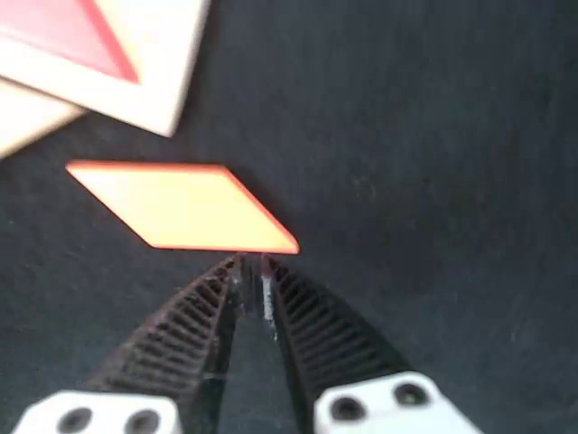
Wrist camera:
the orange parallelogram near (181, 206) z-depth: 13.1 cm
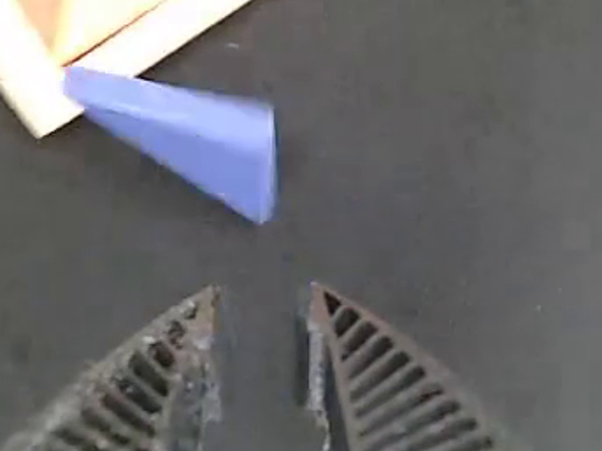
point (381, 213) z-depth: 22.7 cm
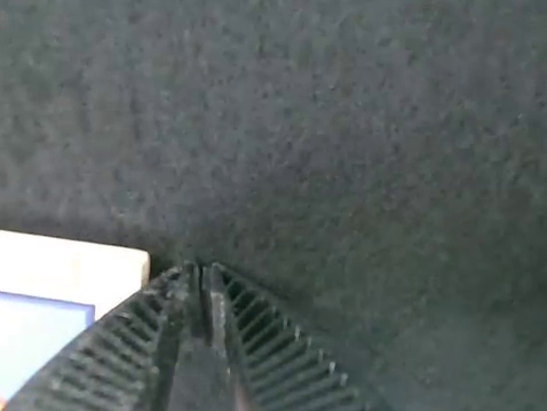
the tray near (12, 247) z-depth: 10.6 cm
